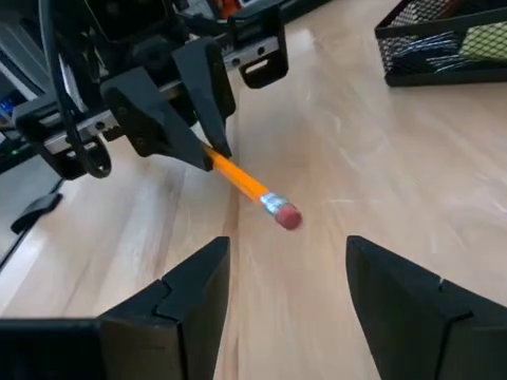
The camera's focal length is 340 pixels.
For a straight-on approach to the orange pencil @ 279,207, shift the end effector 0.2 cm to the left and 1.2 cm up.
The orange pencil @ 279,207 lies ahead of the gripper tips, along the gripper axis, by 0.6 cm.
